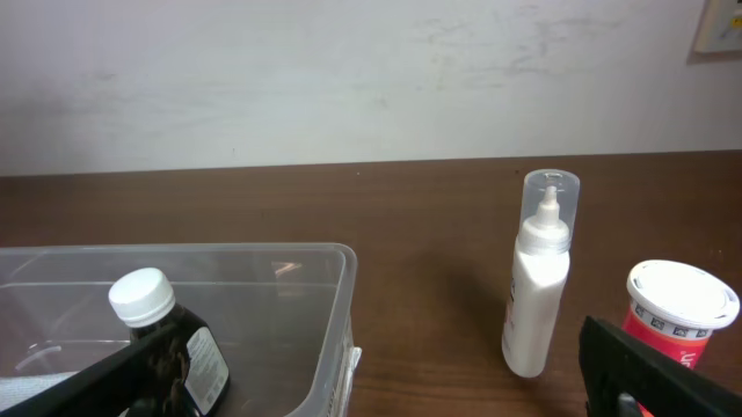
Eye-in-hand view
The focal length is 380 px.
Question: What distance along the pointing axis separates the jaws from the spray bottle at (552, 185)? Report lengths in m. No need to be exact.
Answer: 0.13

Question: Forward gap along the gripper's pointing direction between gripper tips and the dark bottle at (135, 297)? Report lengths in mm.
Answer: 101

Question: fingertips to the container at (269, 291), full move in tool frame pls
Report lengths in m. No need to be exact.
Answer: 0.08 to the left, 0.12 down and 0.18 forward

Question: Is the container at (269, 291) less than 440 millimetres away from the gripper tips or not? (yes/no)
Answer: Yes

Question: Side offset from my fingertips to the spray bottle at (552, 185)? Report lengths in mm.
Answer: 106 to the right

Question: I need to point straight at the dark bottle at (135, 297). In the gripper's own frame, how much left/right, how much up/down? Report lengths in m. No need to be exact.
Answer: 0.13 to the left and 0.07 down

